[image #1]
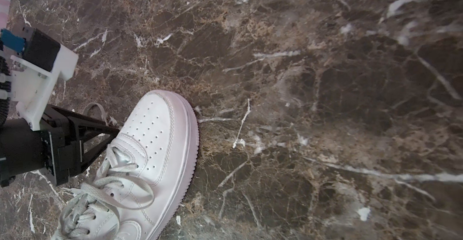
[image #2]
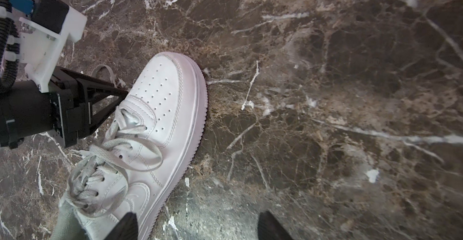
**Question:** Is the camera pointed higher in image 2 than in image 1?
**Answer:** No.

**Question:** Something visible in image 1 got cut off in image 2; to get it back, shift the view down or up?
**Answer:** Up.

